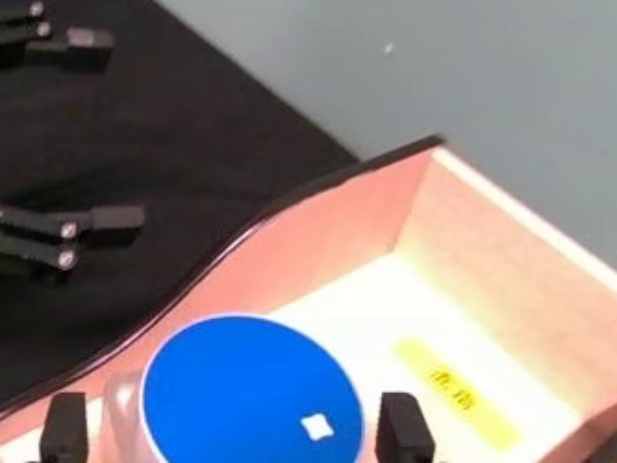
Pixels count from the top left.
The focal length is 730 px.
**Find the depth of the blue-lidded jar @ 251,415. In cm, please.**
15.5 centimetres

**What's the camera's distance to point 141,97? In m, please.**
0.503 metres

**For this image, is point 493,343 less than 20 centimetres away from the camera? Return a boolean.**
false

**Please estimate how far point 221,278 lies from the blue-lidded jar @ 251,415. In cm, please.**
8.3 centimetres

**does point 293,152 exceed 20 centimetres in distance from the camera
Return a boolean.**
true

